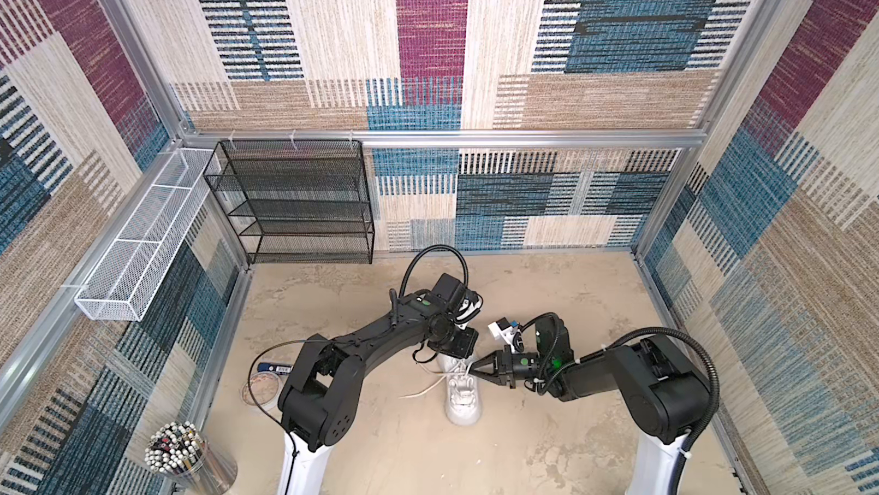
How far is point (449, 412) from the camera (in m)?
0.896
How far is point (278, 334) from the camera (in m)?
1.065
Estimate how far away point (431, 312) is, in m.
0.705
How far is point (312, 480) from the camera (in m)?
0.612
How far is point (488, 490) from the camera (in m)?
0.823
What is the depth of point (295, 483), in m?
0.592
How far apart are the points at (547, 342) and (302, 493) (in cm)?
51.2
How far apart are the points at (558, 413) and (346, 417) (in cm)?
54.3
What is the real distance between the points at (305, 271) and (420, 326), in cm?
62.4
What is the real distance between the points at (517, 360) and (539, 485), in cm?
24.8
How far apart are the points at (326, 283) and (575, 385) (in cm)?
72.0
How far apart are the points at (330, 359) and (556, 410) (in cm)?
57.1
